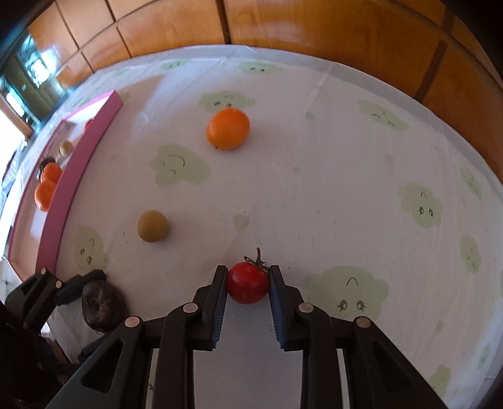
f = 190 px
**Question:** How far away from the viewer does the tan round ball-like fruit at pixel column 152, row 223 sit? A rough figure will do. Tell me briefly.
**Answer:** 13cm from the camera.

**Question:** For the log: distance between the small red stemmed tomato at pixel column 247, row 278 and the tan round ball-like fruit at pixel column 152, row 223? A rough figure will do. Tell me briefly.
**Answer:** Roughly 8cm.

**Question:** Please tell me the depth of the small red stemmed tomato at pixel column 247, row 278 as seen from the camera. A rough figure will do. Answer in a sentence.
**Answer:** I'd estimate 11cm.

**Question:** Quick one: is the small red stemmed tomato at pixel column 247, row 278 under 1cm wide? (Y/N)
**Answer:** N

